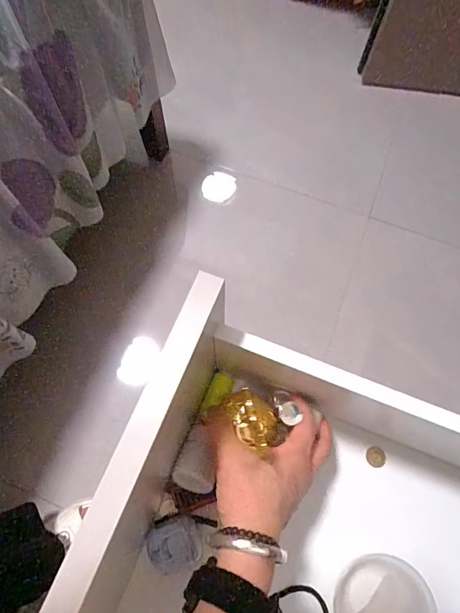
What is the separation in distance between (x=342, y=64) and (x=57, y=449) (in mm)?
1391

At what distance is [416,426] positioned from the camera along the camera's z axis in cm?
41.6

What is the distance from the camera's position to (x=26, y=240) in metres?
0.554

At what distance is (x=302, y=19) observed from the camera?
1.197 meters

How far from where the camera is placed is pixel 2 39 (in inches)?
17.43

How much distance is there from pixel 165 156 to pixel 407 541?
76.5 centimetres

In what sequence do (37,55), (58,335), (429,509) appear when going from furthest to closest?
(58,335) > (37,55) > (429,509)

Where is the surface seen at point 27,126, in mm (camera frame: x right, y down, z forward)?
(-265, -236, 512)

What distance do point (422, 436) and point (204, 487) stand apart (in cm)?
23.6

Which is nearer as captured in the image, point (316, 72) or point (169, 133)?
point (169, 133)

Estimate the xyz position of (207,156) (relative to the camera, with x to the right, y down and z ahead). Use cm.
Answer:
(-5.5, -36.5, 94.8)

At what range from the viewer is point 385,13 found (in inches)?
35.99

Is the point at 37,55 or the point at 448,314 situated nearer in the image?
the point at 37,55

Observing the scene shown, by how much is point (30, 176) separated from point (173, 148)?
1.348 feet

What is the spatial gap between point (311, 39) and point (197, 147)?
2.146 feet

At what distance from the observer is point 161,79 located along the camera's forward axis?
0.800 meters

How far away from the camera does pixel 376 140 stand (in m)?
1.089

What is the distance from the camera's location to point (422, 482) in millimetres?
401

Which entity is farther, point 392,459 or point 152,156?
point 152,156

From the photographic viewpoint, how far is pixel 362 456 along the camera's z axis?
1.328ft

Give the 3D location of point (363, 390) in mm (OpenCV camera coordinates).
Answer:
(99, 62, 290)

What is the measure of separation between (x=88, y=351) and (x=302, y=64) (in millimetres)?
1144

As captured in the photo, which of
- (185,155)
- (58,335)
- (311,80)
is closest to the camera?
(58,335)
